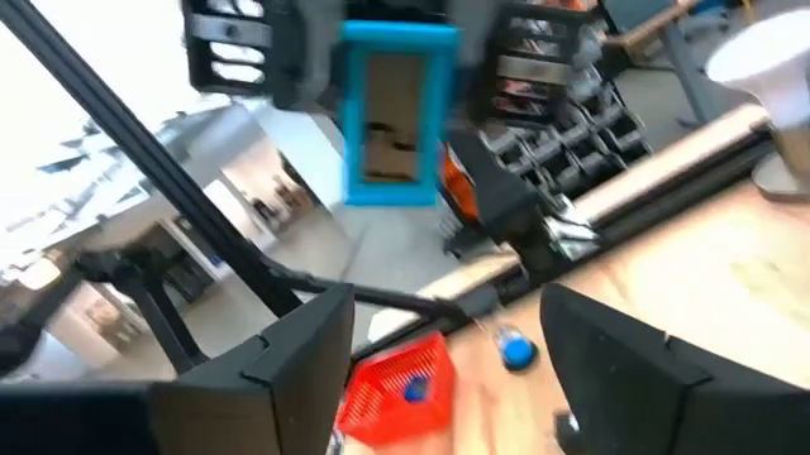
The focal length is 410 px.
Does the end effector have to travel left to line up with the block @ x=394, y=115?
Yes.
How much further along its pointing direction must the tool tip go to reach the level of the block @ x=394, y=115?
About 5.6 cm.
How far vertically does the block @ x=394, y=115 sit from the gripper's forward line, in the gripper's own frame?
Up 4.3 cm.
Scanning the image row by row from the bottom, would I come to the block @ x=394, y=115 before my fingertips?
No.
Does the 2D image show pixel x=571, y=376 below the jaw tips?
Yes.
